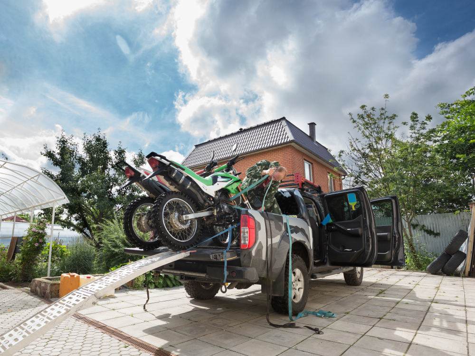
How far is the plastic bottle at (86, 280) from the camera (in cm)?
530.5
